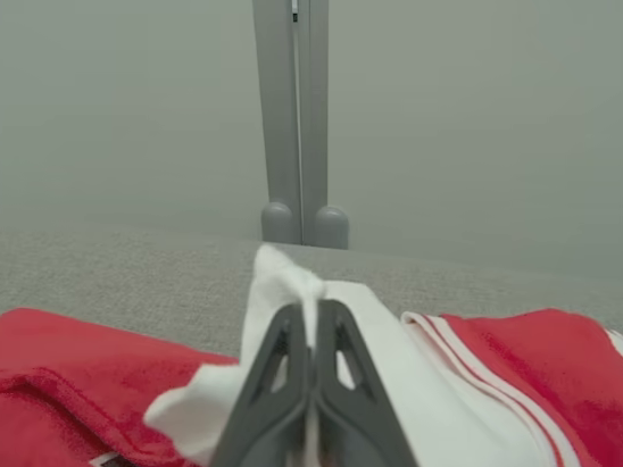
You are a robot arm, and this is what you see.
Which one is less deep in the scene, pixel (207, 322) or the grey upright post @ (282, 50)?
pixel (207, 322)
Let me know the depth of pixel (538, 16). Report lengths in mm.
509 mm
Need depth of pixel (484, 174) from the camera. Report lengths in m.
0.593 m
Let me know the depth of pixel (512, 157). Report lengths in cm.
57.7 cm
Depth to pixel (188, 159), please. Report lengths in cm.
67.1 cm
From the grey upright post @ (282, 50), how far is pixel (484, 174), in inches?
9.5 in
